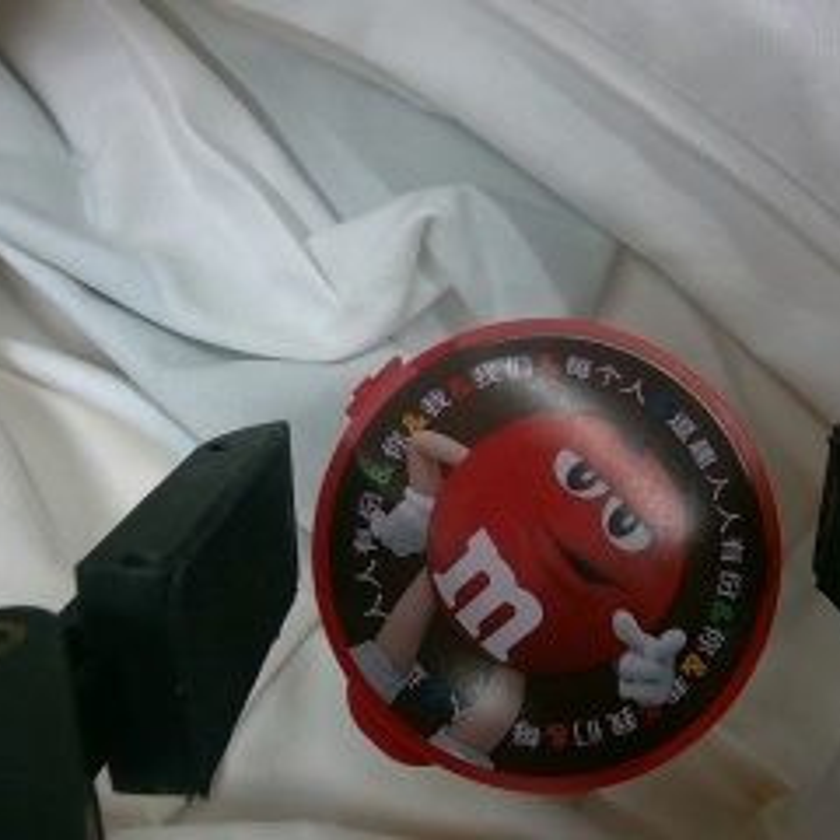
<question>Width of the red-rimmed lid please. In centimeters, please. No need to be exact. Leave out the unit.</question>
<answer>6</answer>
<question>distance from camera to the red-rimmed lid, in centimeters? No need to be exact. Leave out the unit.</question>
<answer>10</answer>
